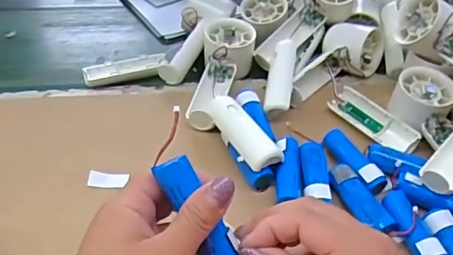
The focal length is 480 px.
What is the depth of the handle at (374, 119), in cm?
49.5
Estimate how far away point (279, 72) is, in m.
0.50
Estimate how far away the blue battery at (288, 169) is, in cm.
43.7
